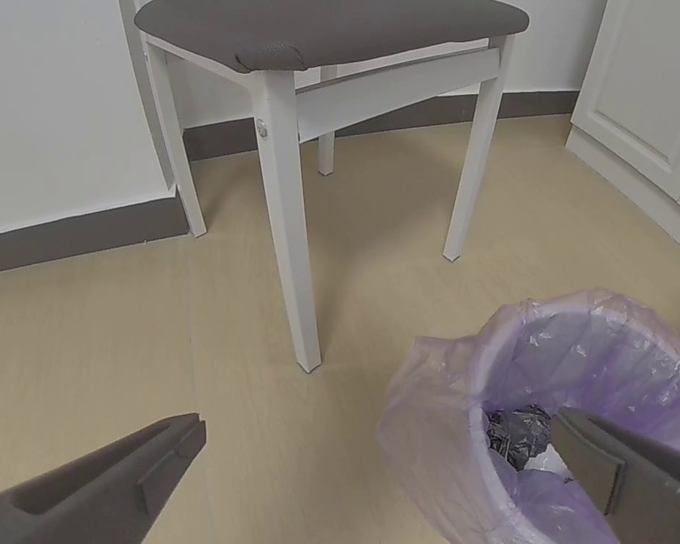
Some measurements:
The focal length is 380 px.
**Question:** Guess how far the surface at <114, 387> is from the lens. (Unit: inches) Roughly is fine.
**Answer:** Its depth is about 20 inches.

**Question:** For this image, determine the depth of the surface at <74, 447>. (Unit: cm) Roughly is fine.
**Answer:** It's roughly 45 centimeters from the lens.

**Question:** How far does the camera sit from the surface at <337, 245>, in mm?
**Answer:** About 709 millimeters from the camera.

